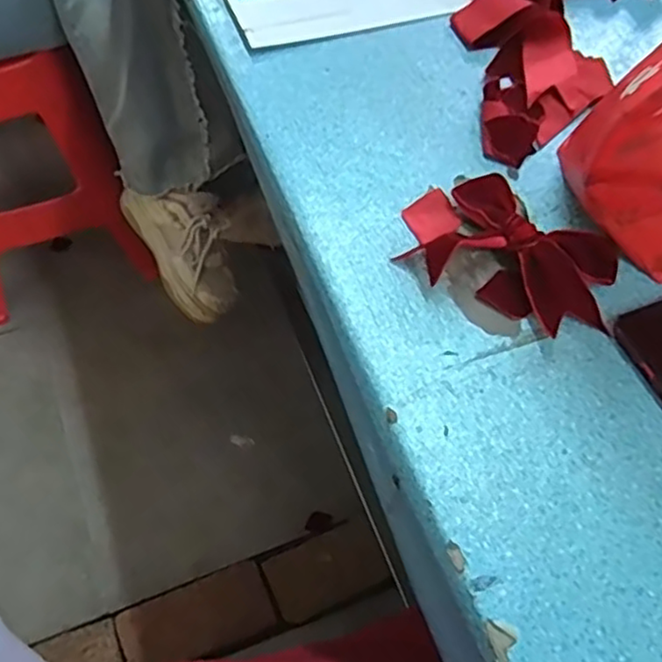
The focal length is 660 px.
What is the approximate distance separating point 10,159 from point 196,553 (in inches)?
37.80

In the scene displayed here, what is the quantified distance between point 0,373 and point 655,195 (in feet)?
3.652

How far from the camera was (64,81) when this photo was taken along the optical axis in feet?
3.170

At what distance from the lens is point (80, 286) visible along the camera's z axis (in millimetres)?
1265

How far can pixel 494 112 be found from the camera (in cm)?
50.1

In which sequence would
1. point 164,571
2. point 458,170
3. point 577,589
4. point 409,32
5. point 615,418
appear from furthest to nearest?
point 164,571 > point 409,32 > point 458,170 > point 615,418 > point 577,589

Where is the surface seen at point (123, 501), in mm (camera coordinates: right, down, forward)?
(-346, 284, 1057)

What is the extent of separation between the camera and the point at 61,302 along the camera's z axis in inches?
49.31

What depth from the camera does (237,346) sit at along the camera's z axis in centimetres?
117.2

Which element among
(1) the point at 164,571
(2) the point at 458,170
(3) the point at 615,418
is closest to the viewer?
(3) the point at 615,418

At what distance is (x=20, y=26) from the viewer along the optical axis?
882mm

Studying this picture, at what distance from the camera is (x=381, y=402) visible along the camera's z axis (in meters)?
0.381

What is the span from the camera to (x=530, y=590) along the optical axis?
32.5cm

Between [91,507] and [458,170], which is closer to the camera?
[458,170]

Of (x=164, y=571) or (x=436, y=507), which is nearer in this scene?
(x=436, y=507)

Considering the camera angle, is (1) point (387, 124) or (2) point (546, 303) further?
(1) point (387, 124)

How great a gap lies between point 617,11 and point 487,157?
0.761ft

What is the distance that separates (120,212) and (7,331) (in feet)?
1.153

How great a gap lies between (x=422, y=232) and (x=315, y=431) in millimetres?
725

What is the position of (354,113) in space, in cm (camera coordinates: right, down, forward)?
(1.7, -16.2, 51.4)

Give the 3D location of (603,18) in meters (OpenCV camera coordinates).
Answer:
(0.232, -0.265, 0.601)

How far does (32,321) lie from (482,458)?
1086 millimetres

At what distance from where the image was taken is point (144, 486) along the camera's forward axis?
1.075 meters
